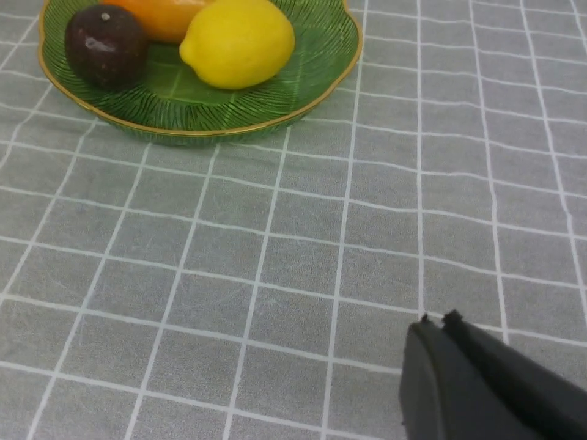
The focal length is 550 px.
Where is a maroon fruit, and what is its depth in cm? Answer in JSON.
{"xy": [106, 41], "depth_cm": 39.9}
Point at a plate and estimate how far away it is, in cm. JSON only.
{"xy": [172, 112], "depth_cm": 42.4}
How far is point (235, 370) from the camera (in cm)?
30.3
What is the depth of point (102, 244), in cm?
35.3
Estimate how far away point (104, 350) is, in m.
0.309
